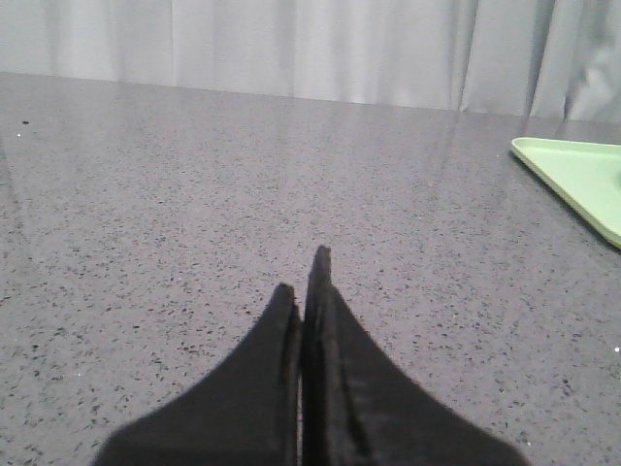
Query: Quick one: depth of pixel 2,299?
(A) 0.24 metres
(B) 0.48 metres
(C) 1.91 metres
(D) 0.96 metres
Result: (A)
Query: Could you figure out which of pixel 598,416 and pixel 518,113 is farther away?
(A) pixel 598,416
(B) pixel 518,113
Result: (B)
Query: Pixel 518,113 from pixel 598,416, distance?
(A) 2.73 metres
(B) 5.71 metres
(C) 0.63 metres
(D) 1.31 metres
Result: (C)
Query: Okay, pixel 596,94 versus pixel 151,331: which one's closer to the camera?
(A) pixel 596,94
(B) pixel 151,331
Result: (B)
